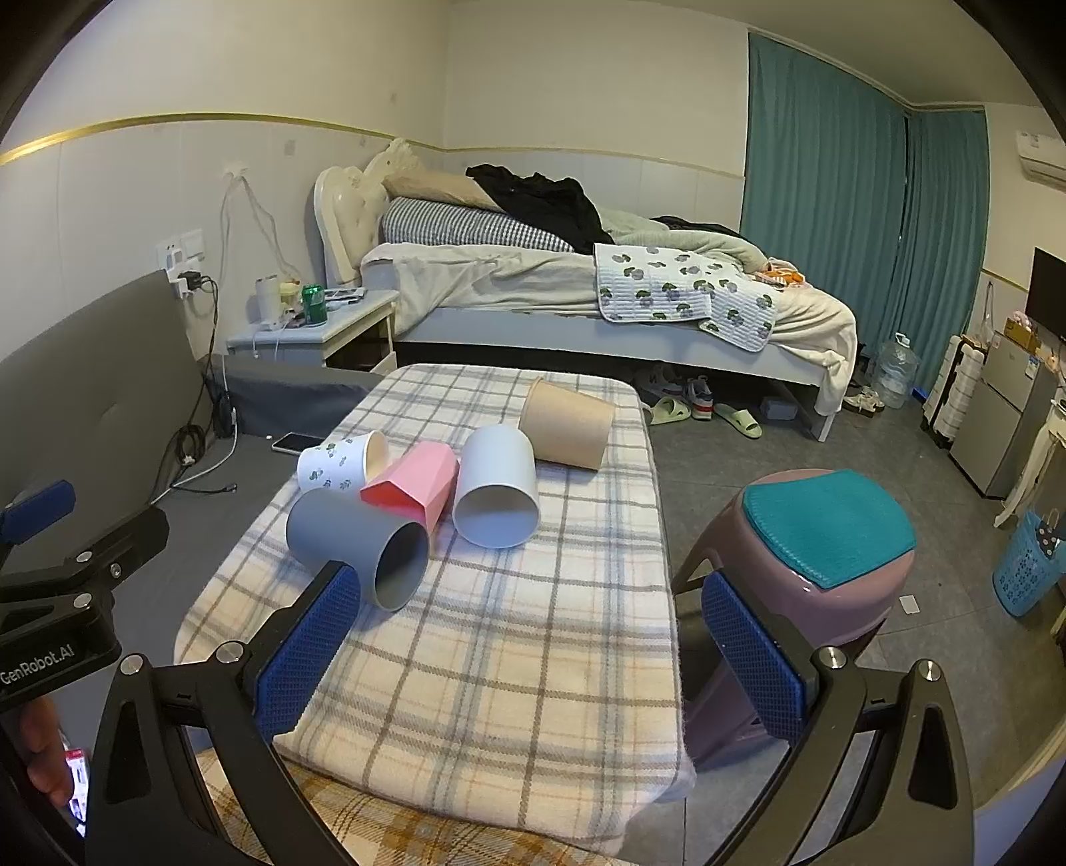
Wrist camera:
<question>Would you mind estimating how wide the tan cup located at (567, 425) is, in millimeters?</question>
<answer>87 millimeters</answer>
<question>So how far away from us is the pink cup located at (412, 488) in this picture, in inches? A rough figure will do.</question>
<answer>12 inches</answer>
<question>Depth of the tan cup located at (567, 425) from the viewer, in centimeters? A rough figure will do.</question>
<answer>40 centimeters</answer>
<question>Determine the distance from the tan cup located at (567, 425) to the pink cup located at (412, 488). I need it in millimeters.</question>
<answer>164 millimeters</answer>
